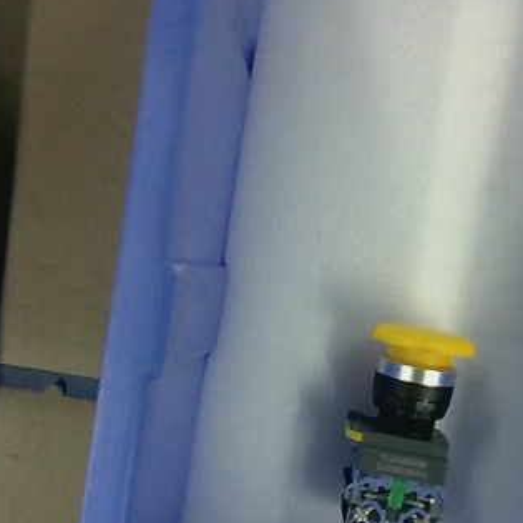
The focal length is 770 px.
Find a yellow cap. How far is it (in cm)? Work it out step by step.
Position in the image: (414, 346)
Endpoints: (418, 368), (426, 329)
Span in the image = sqrt((426 - 418)^2 + (368 - 329)^2) = 40 px
True span ≈ 1.5 cm
Depth = focal length * true span / span in the image = 770 * 1.5 / 40 = 28.9 cm
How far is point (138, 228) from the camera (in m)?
0.191
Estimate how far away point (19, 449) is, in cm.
33.3
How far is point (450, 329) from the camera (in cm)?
30.2
